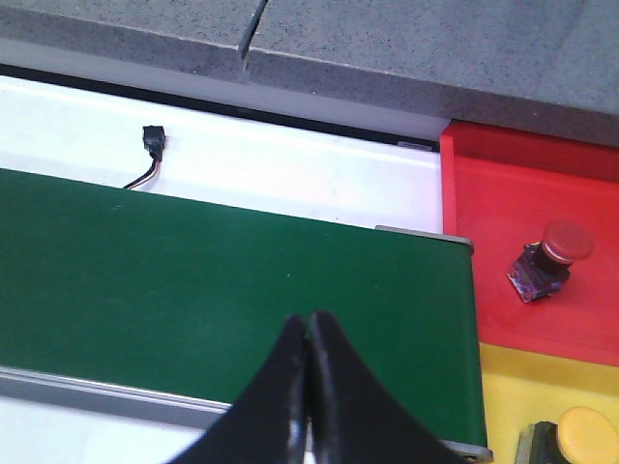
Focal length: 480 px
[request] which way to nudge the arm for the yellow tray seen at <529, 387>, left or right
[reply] right
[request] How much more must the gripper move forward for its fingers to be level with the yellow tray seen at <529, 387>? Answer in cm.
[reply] about 21.2 centimeters
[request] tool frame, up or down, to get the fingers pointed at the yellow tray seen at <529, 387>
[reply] down
